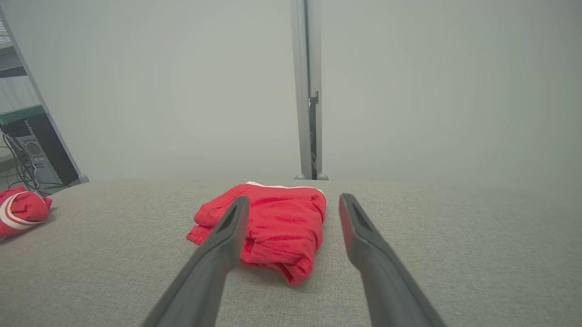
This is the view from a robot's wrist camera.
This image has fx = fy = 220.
what is distance of the spot at pixel <421, 214> to the camera
(Unit: mm)
=> 315 millimetres.
what is distance of the spot at pixel <367, 72> to the camera
(Unit: mm)
=> 582 millimetres.
what is distance of the spot at pixel <315, 246> to the camera
(Unit: mm)
=> 225 millimetres.
what is distance of the spot at pixel <436, 33> to the camera
(Unit: mm)
=> 516 millimetres.
